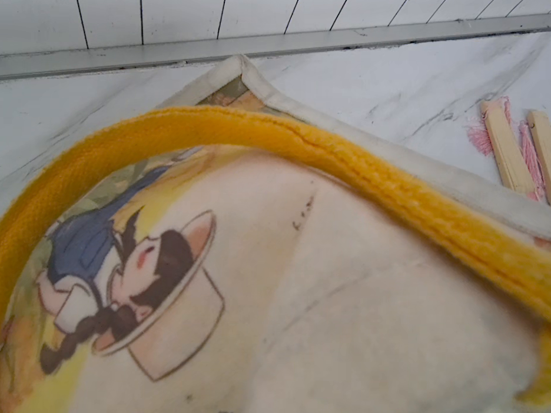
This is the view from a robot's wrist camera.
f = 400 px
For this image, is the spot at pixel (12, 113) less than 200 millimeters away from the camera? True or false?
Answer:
false
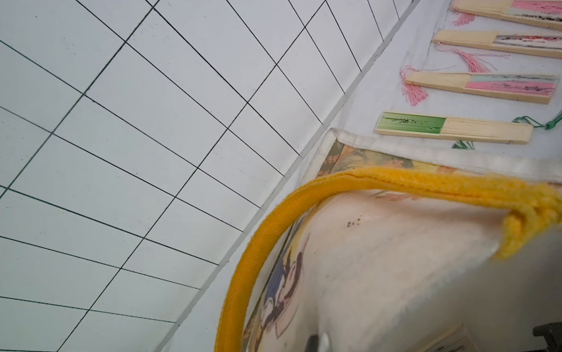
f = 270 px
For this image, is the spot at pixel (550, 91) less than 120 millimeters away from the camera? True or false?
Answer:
false
